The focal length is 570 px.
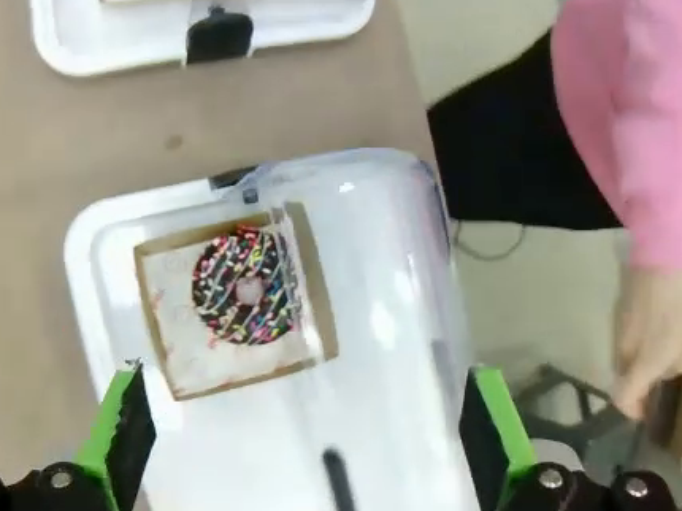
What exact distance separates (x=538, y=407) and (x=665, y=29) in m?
1.446

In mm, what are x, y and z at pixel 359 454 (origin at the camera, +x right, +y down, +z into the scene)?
(19, 183, 508)

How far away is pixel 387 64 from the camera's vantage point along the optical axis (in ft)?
1.729

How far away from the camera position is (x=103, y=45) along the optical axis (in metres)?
0.432

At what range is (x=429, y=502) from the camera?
53.0cm

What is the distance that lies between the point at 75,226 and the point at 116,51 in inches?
5.83

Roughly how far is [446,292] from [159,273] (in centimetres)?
26.0

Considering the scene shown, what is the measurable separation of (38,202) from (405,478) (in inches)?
16.39

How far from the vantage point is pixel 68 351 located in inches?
17.35

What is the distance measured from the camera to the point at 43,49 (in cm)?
40.8

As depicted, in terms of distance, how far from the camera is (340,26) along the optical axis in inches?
19.23

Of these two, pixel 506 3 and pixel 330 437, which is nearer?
pixel 330 437

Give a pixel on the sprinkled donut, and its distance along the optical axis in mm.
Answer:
(246,288), 447 mm

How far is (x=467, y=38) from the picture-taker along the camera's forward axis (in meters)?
1.618

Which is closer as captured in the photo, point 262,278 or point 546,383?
point 262,278

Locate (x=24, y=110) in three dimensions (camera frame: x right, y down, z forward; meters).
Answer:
(-0.269, -0.122, 0.428)

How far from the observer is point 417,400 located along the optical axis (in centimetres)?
52.7

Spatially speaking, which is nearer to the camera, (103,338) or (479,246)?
(103,338)
